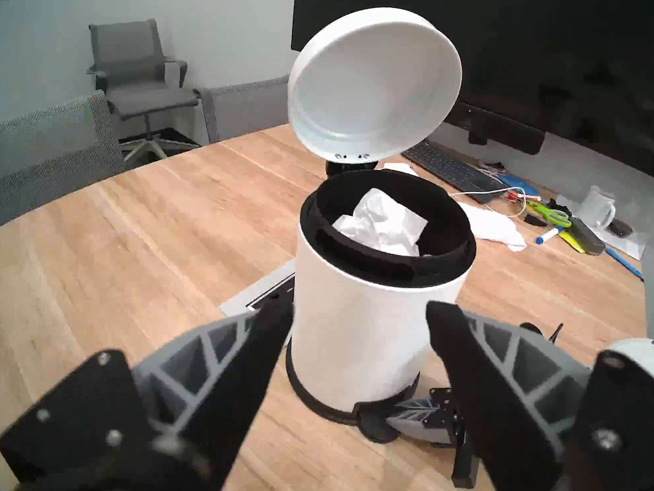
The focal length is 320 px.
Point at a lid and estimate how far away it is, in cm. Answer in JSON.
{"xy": [375, 82], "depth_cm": 33.4}
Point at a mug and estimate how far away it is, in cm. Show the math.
Pixel: (596, 212)
Edge pixels: (584, 199), (613, 218)
Span in the image = sqrt((613 - 584)**2 + (218 - 199)**2) = 35 px
Actual span ~ 9.7 cm
Depth = focal length * actual span / span in the image = 320 * 9.7 / 35 = 88.7 cm
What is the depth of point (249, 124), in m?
1.067
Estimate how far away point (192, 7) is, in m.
1.745
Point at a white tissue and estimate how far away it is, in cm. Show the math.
Pixel: (380, 224)
Edge pixels: (355, 207), (417, 248)
Span in the image = sqrt((417 - 355)**2 + (248 - 207)**2) = 74 px
Actual span ~ 7.6 cm
Depth = focal length * actual span / span in the image = 320 * 7.6 / 74 = 32.9 cm
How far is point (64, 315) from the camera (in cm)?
39.0
